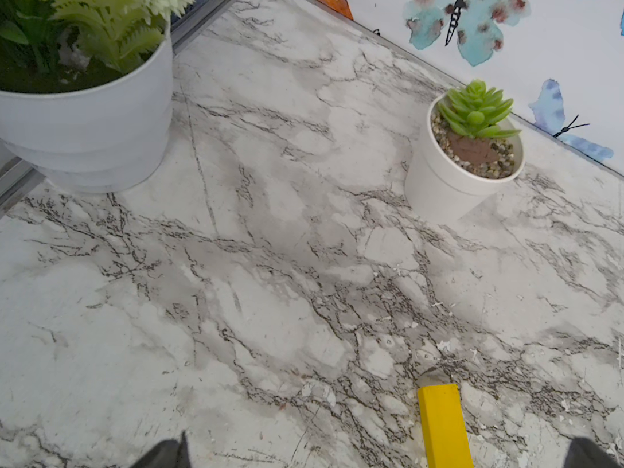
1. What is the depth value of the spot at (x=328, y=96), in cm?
41.8 centimeters
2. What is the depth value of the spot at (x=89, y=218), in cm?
32.1 centimeters
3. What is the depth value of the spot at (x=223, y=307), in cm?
30.6 centimeters
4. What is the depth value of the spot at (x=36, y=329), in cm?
28.5 centimeters
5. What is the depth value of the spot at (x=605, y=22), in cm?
37.6 centimeters
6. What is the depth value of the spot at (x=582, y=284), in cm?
36.4 centimeters
